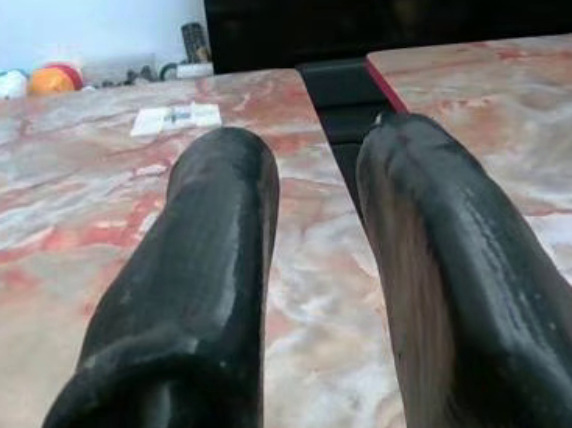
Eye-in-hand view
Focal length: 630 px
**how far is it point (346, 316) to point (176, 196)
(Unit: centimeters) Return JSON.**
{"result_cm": 22.5}

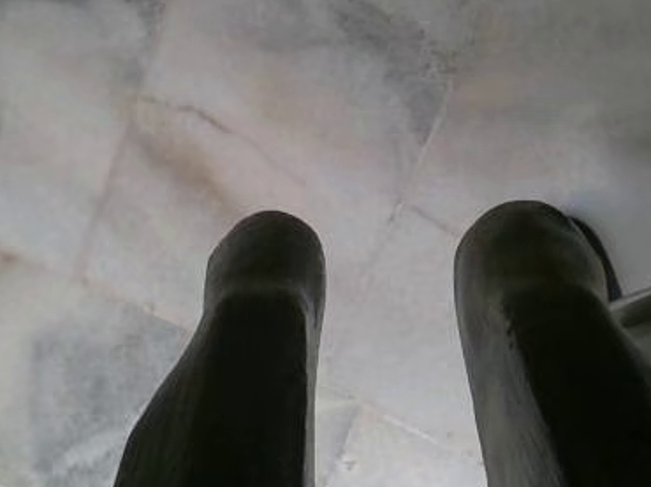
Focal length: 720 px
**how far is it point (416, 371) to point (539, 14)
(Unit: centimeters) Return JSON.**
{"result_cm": 29.4}

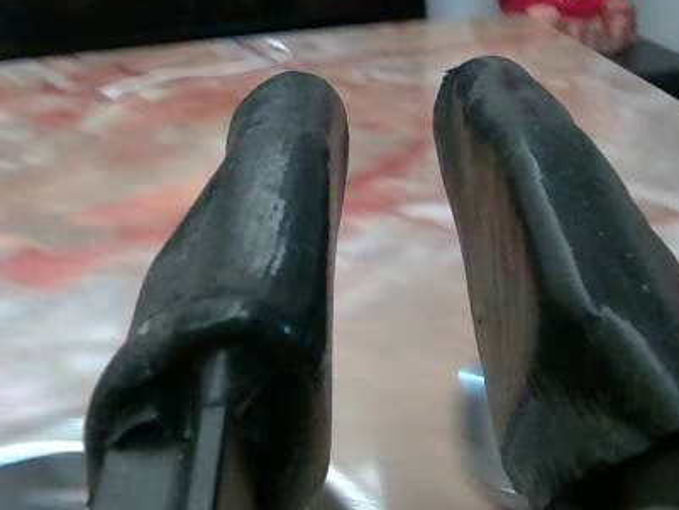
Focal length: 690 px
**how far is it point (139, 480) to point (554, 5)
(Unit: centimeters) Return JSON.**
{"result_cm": 105.3}

